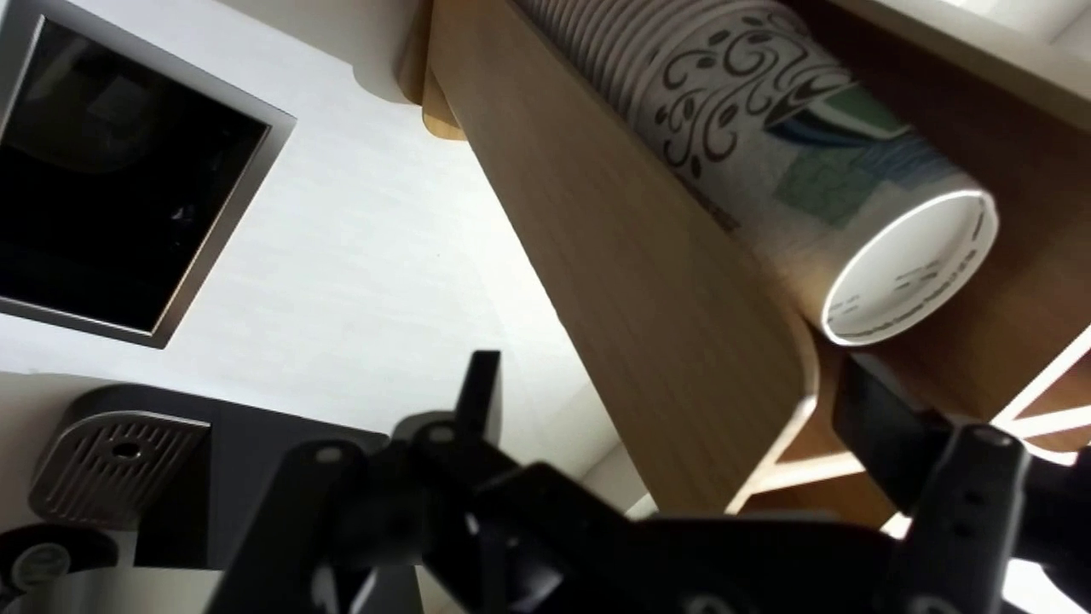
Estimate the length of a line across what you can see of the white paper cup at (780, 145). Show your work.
Actual size: about 14.8 cm
Endpoints: (668, 40), (946, 300)
Size in pixels = sqrt((946 - 668)^2 + (300 - 40)^2) = 381 px
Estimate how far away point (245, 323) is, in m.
0.64
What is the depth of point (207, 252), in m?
0.57
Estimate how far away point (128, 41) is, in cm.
44.6
